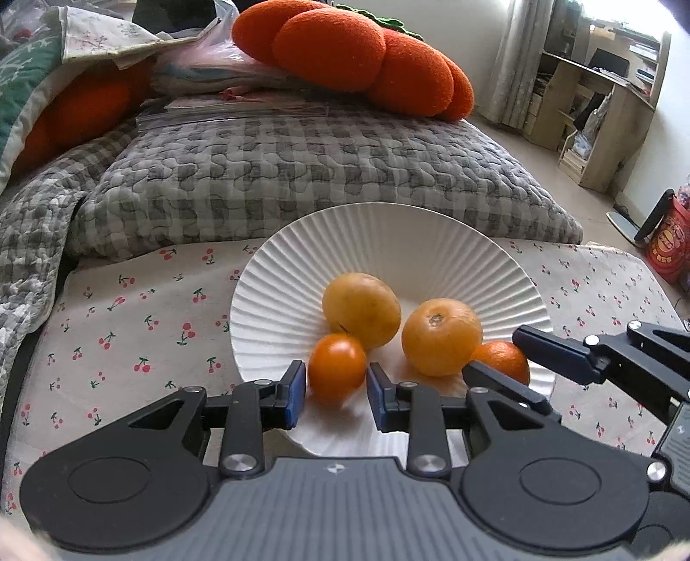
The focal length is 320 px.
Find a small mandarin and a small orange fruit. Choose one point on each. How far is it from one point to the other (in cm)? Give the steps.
Small mandarin: pixel (503, 358), depth ~ 14.5 cm
Small orange fruit: pixel (337, 367), depth ~ 14.1 cm
Difference across the image ~ 8.4 cm
Depth difference = 14.5 - 14.1 = 0.4 cm
Straight-line distance = sqrt(difference across the image**2 + depth difference**2) = sqrt(8.4**2 + 0.4**2) = 8.4 cm
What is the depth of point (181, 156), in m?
0.26
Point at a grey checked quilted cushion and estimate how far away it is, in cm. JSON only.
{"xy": [302, 173], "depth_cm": 27.0}
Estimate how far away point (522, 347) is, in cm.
14.8
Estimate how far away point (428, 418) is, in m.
0.08
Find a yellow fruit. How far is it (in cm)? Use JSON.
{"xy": [361, 309], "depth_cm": 18.3}
